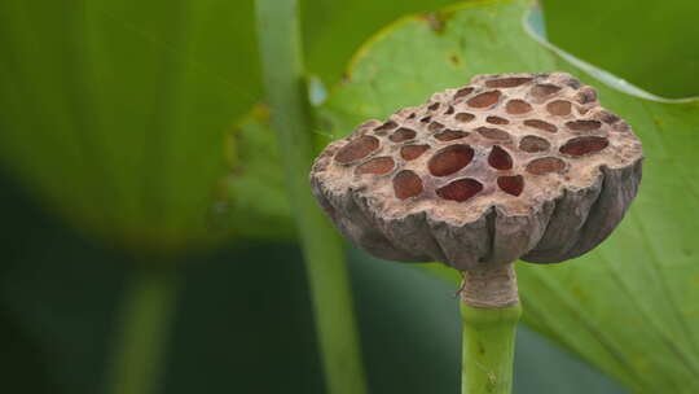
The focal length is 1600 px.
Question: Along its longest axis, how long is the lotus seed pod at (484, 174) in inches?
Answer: 3.9

